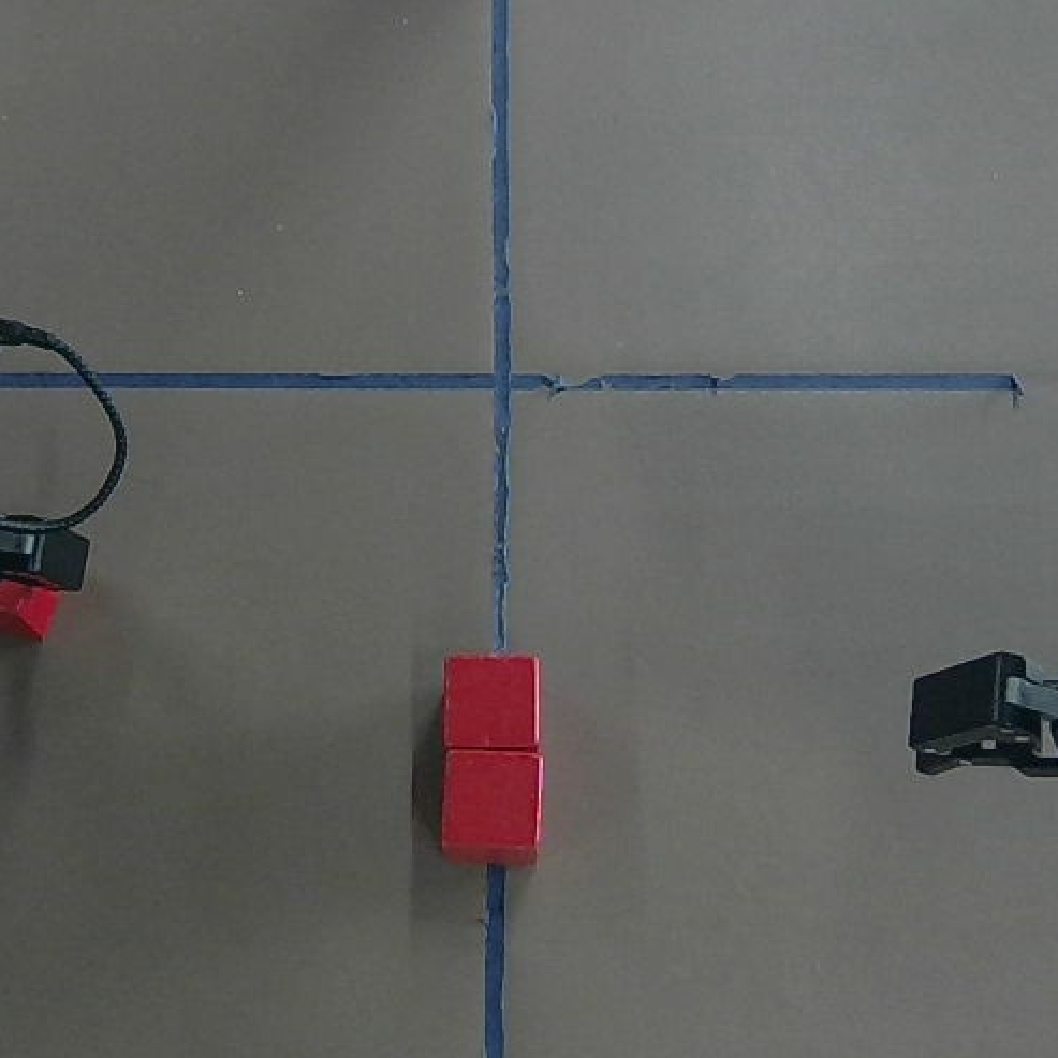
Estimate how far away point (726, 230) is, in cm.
93.6
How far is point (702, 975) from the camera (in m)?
0.78
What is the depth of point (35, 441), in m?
0.89
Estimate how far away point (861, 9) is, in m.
0.99
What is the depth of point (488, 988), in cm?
77.4
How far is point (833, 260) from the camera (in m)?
0.93
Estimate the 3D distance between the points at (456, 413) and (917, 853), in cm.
36.1
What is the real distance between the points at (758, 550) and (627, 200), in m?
0.25
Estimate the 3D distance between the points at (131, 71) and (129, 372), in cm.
22.2
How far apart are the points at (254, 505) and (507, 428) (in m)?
0.15
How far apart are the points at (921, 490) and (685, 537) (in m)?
0.14
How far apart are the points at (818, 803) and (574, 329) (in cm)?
31.7
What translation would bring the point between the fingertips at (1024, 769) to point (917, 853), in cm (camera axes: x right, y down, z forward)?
-0.2, 6.8, 16.9
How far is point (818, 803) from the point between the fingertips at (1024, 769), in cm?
19.0
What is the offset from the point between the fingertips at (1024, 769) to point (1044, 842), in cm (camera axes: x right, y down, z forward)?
6.6, 6.3, 17.2
